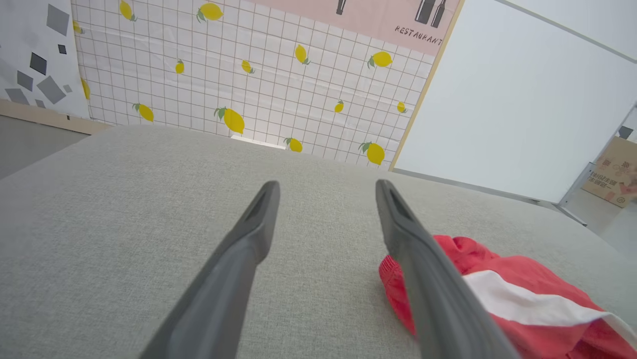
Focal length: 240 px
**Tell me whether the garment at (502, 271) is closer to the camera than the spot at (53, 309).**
No.

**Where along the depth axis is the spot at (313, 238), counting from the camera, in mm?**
276 millimeters.

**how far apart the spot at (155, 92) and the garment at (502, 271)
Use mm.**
1093 millimeters.

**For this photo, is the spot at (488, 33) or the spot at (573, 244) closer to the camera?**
The spot at (573, 244).

